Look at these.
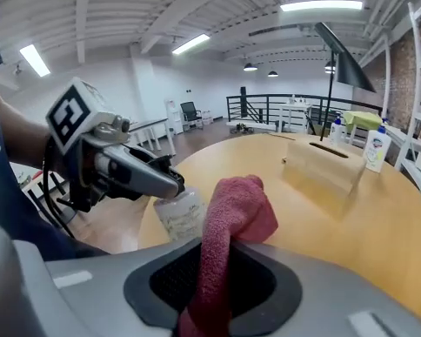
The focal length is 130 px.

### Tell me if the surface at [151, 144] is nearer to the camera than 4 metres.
Yes.

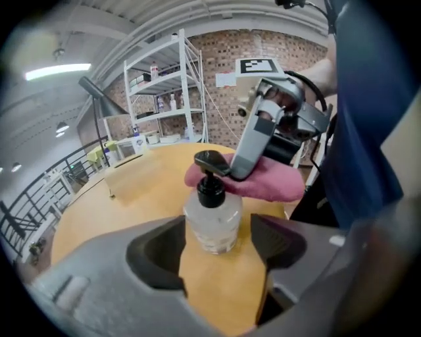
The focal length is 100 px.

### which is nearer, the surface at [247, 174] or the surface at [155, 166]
The surface at [247, 174].

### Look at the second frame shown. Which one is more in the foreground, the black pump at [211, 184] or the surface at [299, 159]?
The black pump at [211, 184].

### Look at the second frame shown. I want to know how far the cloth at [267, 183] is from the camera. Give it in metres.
0.10 metres.

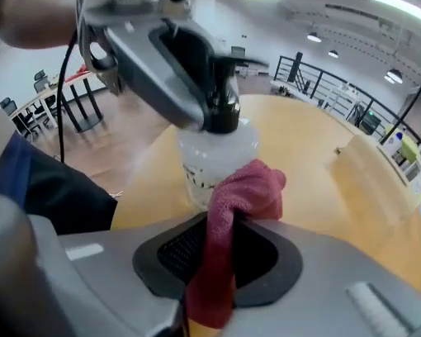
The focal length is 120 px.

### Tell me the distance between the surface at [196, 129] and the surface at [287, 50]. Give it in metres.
5.55 metres.

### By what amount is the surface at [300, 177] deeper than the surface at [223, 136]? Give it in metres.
0.11 metres.

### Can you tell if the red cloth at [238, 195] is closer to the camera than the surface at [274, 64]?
Yes.

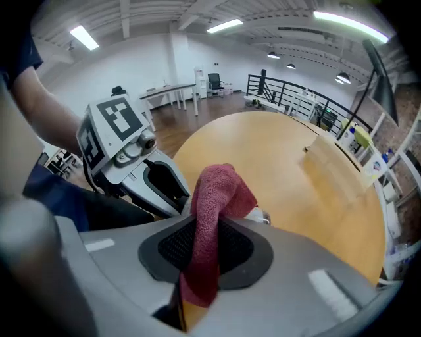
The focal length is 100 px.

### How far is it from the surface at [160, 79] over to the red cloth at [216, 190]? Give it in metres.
3.99 metres.

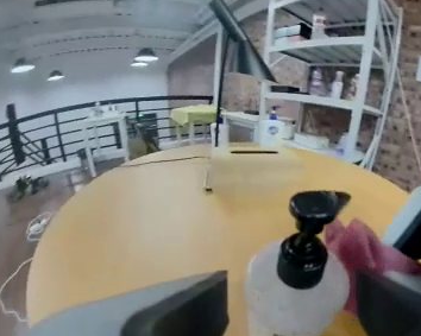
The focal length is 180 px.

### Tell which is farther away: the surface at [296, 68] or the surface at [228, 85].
The surface at [228, 85].

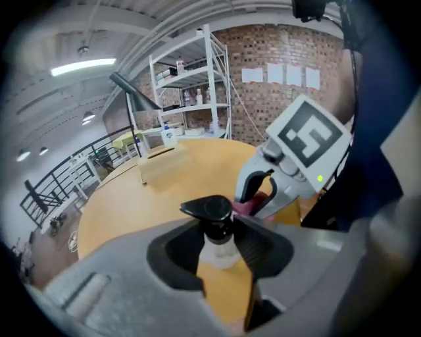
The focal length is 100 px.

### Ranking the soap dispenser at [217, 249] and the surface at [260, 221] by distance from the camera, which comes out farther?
The soap dispenser at [217, 249].

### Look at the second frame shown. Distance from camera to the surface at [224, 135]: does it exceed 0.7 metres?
Yes.

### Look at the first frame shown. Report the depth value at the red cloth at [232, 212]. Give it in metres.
0.10 metres.

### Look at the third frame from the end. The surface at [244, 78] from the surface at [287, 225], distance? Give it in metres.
5.56 metres.

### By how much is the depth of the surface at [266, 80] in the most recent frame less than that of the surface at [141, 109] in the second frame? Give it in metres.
0.60 metres.

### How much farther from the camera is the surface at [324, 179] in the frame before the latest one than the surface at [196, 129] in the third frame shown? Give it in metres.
0.38 metres.

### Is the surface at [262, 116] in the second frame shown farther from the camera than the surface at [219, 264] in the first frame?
Yes.

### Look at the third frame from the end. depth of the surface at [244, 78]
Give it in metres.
3.57 metres.

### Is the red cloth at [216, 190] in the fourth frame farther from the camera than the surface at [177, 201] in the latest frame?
No.

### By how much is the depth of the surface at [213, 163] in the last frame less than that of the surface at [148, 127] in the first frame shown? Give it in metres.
1.68 metres.

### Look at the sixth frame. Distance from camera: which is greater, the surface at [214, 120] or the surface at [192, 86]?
The surface at [192, 86].

